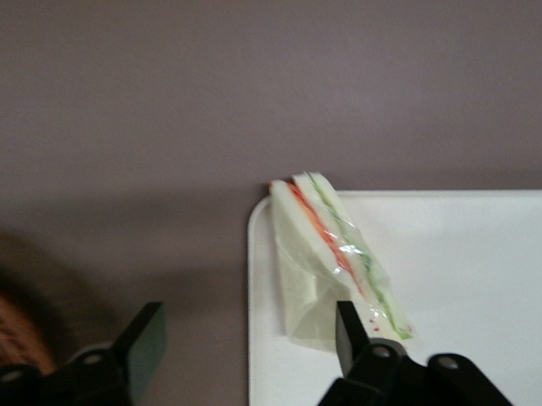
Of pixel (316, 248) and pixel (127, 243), pixel (316, 248) is higher.
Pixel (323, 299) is 3.0 cm above the table.
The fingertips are 15.8 cm off the table.
